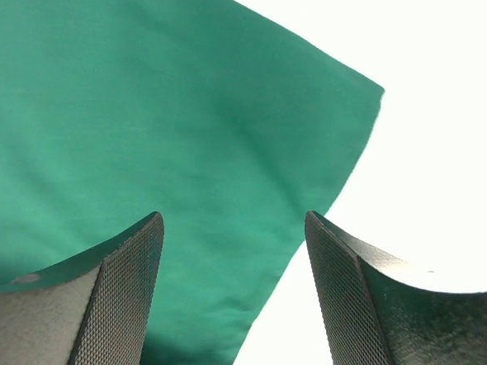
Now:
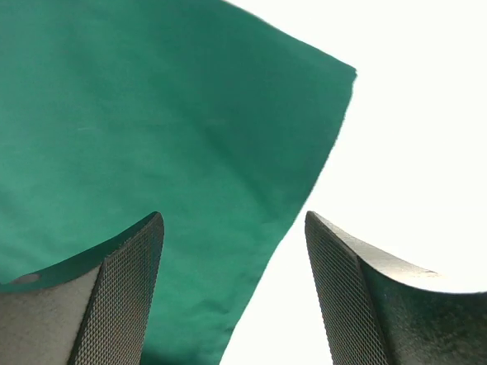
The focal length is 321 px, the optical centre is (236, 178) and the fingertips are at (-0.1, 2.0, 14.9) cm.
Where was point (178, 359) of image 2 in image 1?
[196, 354]
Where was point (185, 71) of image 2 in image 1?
[229, 78]
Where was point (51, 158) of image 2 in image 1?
[97, 154]
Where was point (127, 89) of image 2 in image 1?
[174, 92]
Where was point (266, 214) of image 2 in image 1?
[293, 215]
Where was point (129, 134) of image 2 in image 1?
[172, 134]
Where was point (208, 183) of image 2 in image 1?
[242, 184]
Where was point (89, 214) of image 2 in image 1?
[128, 209]
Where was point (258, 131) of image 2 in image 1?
[292, 137]
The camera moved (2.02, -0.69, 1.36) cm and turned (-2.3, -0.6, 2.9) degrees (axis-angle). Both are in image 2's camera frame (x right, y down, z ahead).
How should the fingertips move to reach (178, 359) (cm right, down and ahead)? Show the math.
Match in image 1: (196, 354)
Lens distortion: small
Without the rotation = (196, 354) rotated by (2.3, 0.6, -2.9) degrees = (209, 339)
Disparity in x = 209 - 178 = 31 px
Pixels from centre = 209 - 236 = -27 px
Depth = (focal length * move right - pixels from centre * move ahead) / disparity = (321 * 2.02 - (-27) * 1.36) / 31 = (648.42 - (-36.72)) / 31 = 685.14 / 31 = 22.1 cm
Right of the camera = (x - centre x) * depth / focal length = (178 - 236) * 22.1 / 321 = -4.0 cm
Down from the camera = (y - centre y) * depth / focal length = (359 - 178) * 22.1 / 321 = 12.5 cm
From the fingertips = (right, down, depth) - fingertips = (-4.0, 12.5, 22.1) - (-0.1, 2.0, 14.9) = (-3.9, 10.5, 7.2) cm
Between the fingers? no
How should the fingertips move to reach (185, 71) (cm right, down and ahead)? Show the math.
Match in image 1: (229, 78)
Lens distortion: small
Without the rotation = (229, 78) rotated by (2.3, 0.6, -2.9) degrees = (227, 64)
Disparity in x = 227 - 185 = 42 px
Pixels from centre = 227 - 236 = -9 px
Depth = (focal length * move right - pixels from centre * move ahead) / disparity = (321 * 2.02 - (-9) * 1.36) / 42 = (648.42 - (-12.24)) / 42 = 660.66 / 42 = 15.7 cm
Right of the camera = (x - centre x) * depth / focal length = (185 - 236) * 15.7 / 321 = -2.5 cm
Down from the camera = (y - centre y) * depth / focal length = (71 - 178) * 15.7 / 321 = -5.2 cm
From the fingertips = (right, down, depth) - fingertips = (-2.5, -5.2, 15.7) - (-0.1, 2.0, 14.9) = (-2.4, -7.2, 0.8) cm
Between the fingers? no
